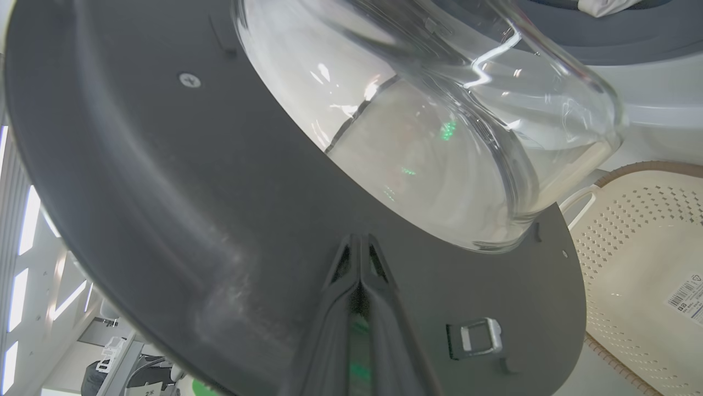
Q1. Find the distance between pixel column 600, row 25 and the camera.
A1. approx. 26.0 cm

